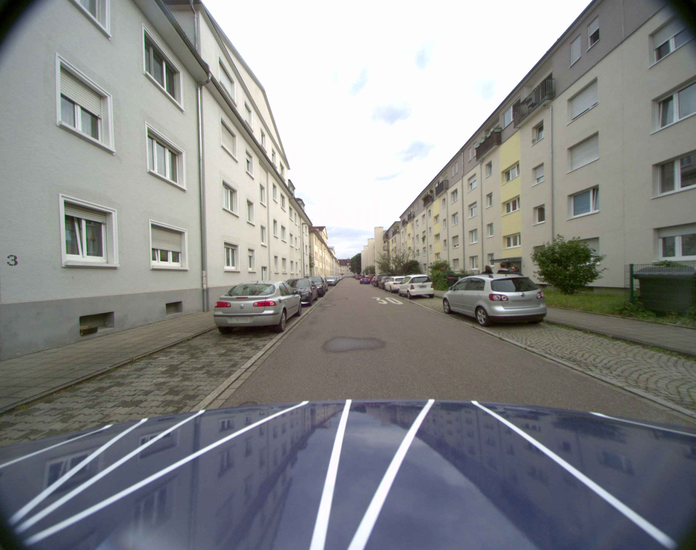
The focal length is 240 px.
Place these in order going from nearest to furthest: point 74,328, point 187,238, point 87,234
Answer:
point 74,328
point 87,234
point 187,238

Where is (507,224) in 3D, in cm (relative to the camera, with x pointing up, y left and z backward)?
(429, -1286, -1992)

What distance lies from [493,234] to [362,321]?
1958 cm

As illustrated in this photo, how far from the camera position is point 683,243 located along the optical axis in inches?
390

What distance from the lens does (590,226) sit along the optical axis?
13.1 m

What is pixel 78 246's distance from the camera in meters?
5.94

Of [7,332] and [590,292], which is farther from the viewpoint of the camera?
[590,292]

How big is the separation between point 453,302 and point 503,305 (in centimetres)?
243

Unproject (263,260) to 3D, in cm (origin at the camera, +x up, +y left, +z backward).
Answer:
(129, 635, -1797)

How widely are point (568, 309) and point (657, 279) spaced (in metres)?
2.71

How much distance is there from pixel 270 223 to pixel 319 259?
34.1 metres

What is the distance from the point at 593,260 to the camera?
36.5 ft

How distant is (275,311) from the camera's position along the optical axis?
6227 mm

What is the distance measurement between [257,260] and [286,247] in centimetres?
829

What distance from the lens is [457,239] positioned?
29538 mm

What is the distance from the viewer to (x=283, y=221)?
23436mm

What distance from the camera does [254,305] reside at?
236 inches

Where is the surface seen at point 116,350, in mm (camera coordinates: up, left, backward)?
(-1630, 5258, -5509)

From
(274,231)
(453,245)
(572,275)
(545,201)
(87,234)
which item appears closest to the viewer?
(87,234)

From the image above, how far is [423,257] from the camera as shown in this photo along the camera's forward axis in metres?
42.1

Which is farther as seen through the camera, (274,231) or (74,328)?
(274,231)

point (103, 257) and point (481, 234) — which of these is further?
point (481, 234)

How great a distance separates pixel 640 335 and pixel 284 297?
9.28 metres
